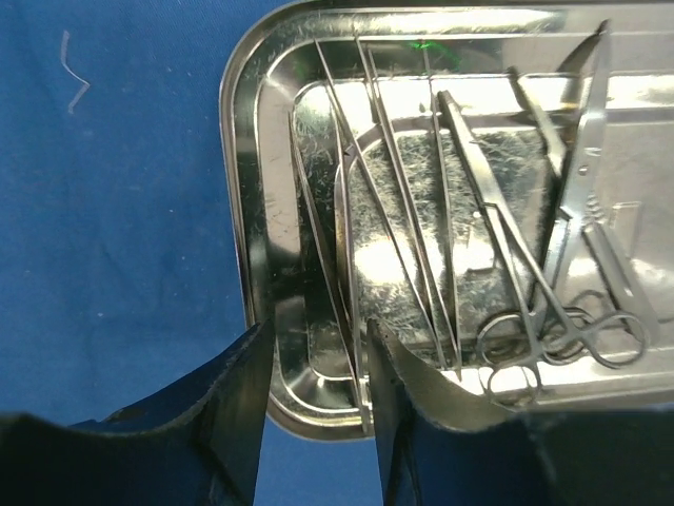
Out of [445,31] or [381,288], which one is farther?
[381,288]

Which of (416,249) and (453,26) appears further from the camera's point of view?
(416,249)

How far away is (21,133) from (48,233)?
0.108 feet

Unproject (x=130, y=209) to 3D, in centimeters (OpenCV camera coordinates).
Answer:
(-7.3, -1.6, 14.0)

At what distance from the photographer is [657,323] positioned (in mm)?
183

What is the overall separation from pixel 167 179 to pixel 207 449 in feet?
0.320

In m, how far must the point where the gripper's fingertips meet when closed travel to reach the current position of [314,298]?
0.015

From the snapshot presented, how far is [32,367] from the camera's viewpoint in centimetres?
15.6

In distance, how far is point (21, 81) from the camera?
0.123m

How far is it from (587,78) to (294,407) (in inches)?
6.58

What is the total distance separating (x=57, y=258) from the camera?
0.143 meters

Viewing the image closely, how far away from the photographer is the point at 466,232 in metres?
0.158

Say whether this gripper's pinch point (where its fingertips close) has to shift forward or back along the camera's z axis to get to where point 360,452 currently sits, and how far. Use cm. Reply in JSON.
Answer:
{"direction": "forward", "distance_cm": 3.9}

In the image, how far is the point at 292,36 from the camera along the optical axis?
12.5 centimetres

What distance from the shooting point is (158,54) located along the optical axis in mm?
125

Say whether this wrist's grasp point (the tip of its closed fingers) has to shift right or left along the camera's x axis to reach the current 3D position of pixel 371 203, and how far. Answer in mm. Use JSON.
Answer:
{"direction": "right", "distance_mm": 18}

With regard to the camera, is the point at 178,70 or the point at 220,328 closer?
the point at 178,70

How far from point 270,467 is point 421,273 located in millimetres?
112

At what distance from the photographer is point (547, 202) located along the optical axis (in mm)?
157

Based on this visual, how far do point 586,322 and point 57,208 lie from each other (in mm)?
213

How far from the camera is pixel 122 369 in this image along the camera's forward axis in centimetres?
16.0

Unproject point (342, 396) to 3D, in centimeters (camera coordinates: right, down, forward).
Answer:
(0.0, 6.0, 17.5)

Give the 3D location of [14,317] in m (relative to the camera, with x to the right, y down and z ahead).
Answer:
(-0.121, 0.022, 0.148)

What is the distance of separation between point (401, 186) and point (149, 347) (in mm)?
114

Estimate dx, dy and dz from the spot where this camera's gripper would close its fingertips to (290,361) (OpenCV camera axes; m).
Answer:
(-0.014, 0.018, 0.018)
